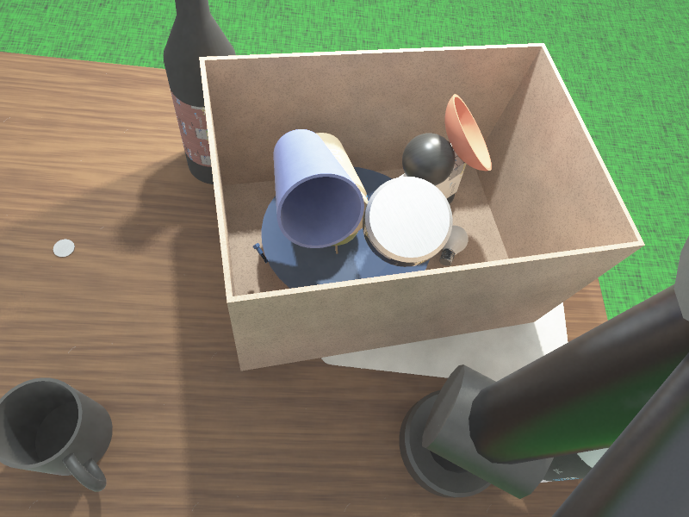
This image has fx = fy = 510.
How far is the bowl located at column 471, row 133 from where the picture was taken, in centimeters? 58.2 cm
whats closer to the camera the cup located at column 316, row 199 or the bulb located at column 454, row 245 the cup
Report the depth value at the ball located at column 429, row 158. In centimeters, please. 52.2 cm
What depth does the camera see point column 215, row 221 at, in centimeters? 66.9 cm
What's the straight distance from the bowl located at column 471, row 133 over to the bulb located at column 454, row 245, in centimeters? 15.0 cm
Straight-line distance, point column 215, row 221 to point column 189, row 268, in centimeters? 7.4 cm
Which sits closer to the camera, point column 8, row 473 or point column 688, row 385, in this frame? point column 688, row 385
